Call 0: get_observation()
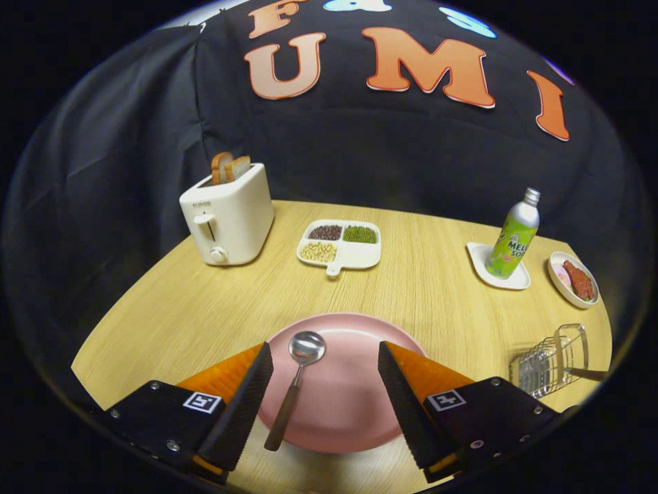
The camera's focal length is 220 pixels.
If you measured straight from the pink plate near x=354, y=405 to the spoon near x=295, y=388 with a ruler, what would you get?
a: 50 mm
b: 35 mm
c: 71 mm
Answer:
c
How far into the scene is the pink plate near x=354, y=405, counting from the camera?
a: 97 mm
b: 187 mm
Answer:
b
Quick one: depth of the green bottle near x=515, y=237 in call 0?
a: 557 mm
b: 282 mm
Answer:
b
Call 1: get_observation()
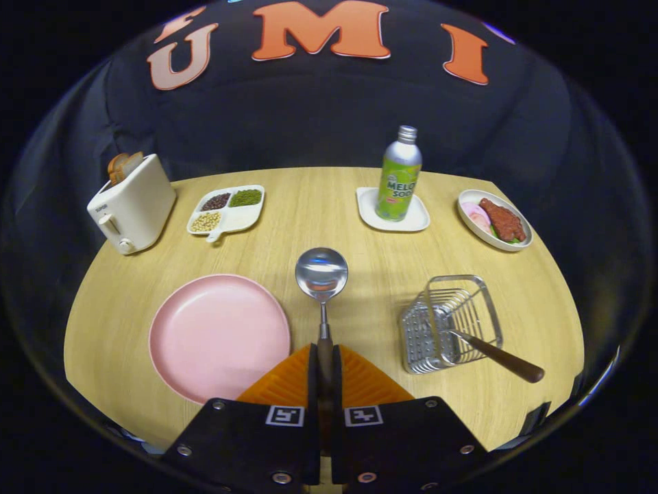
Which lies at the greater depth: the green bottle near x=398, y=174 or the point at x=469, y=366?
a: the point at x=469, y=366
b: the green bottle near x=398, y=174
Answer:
b
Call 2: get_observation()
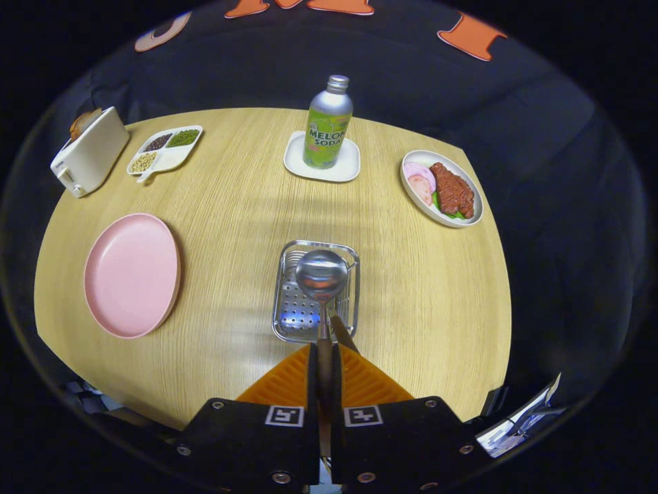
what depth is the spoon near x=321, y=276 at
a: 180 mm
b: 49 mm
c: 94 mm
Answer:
a
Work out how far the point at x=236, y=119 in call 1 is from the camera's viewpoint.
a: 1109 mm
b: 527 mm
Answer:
b
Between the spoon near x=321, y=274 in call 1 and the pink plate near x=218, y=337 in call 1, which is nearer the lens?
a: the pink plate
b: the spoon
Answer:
b
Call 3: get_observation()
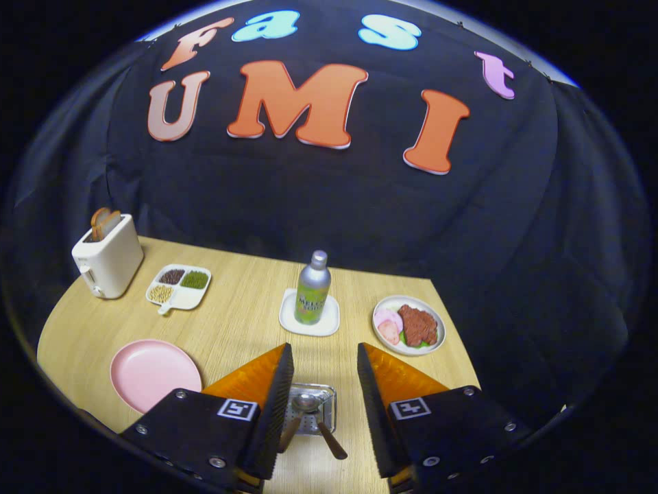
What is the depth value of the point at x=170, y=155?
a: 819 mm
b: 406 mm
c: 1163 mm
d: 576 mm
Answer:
d
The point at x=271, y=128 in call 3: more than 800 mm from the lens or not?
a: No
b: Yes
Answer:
a
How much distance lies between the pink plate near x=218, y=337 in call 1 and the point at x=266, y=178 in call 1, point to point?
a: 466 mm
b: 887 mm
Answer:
a
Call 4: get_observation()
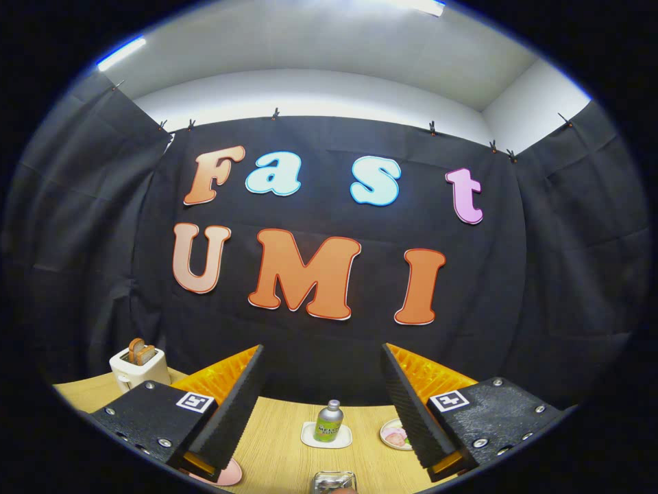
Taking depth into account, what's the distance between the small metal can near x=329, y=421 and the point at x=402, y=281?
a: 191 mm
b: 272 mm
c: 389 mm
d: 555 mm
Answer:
d
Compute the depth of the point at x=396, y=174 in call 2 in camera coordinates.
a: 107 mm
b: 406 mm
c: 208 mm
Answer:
b
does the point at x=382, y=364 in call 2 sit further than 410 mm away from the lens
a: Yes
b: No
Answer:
b
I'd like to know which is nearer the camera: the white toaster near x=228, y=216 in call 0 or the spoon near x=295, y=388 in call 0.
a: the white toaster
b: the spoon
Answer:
b
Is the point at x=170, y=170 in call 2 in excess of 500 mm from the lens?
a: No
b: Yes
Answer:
a
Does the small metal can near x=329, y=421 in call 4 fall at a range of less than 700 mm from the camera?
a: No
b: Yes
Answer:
b
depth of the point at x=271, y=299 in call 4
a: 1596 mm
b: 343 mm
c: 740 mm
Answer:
c
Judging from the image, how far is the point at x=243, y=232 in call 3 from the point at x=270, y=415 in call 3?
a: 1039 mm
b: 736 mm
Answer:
b
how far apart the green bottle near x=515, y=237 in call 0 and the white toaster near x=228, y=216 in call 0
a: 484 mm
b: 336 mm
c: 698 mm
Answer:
a
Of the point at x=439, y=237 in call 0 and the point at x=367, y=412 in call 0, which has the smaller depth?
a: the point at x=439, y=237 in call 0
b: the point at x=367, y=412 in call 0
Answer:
b
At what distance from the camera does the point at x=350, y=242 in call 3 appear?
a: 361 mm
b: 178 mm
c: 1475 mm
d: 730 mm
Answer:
d
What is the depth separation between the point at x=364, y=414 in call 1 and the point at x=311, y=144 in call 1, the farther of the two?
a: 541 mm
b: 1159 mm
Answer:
a
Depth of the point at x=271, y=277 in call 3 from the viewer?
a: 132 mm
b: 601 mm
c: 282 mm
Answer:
b
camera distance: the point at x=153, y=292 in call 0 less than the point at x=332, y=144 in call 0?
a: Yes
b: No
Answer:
a
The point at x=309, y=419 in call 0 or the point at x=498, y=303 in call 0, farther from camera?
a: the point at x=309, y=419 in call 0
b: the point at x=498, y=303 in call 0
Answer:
b
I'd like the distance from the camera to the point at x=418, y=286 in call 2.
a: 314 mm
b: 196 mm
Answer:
a
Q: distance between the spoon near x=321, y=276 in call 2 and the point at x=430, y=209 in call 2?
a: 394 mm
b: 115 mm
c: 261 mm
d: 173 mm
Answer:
c
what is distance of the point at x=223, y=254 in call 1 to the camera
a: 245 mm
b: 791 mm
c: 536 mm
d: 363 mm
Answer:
d
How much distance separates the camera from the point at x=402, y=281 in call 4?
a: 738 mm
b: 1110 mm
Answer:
a
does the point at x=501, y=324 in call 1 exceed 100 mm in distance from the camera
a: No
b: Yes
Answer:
b
